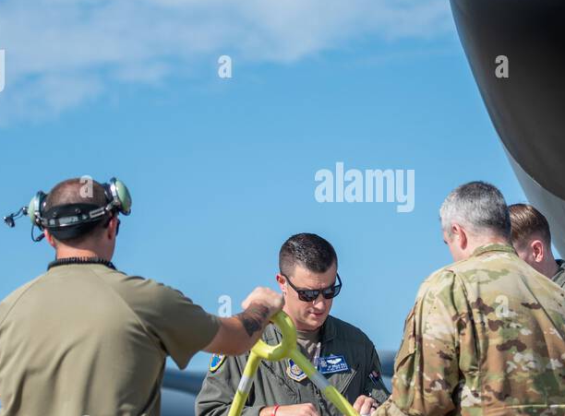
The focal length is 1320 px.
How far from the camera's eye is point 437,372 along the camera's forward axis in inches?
134

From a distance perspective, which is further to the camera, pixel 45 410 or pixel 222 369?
pixel 222 369

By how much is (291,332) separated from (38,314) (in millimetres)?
728

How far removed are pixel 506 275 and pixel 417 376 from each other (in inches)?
14.3

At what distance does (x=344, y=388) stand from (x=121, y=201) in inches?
66.8

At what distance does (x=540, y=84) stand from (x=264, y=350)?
1498 millimetres

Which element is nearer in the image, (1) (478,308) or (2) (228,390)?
(1) (478,308)

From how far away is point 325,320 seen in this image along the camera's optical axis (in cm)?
493

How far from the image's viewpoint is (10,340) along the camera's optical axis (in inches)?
131

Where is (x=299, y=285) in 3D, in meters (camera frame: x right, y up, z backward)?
(0.06, -0.27, -4.60)

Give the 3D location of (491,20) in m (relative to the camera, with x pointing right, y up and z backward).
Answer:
(0.72, 0.64, -4.49)

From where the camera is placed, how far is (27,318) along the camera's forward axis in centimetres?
333

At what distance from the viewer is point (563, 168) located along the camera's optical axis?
4761mm

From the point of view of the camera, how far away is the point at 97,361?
3267 millimetres

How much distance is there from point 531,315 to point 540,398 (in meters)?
0.22

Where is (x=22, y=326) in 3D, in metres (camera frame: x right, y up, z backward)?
(-0.65, -0.30, -3.33)

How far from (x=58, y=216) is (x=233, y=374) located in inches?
57.4

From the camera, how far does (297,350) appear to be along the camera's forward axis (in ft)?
12.2

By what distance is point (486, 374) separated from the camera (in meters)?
3.41

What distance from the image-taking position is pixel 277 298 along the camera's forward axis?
3619 mm

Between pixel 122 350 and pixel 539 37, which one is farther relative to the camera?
pixel 539 37
